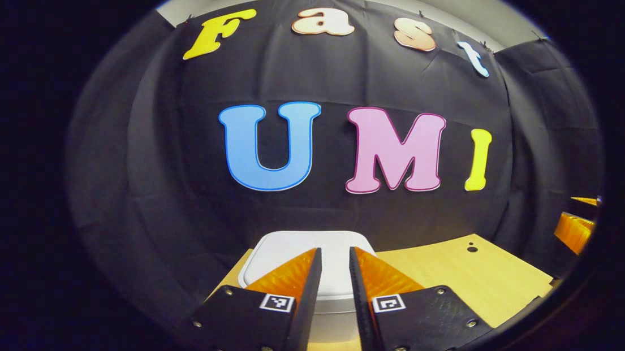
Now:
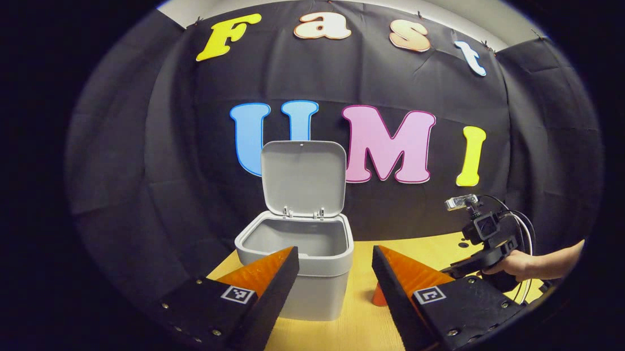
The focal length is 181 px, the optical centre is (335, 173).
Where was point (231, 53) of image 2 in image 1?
[221, 50]
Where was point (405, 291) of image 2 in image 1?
on the gripper
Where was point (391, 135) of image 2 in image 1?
[401, 140]
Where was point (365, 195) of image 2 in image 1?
[374, 206]
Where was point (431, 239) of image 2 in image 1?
[440, 245]
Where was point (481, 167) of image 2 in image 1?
[487, 170]
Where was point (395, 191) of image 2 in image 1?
[404, 200]
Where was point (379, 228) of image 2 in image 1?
[388, 238]
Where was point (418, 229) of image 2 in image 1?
[427, 237]
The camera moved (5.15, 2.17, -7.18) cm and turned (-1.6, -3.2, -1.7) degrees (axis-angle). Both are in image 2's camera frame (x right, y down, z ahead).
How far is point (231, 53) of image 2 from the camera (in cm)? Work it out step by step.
Match in image 1: (221, 50)
Lens distortion: too large to triangulate
Depth by eye ≈ 51.8 cm
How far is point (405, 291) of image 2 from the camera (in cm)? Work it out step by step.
Match in image 1: it moves with the camera, so can't triangulate
Depth by eye ≈ 7.4 cm
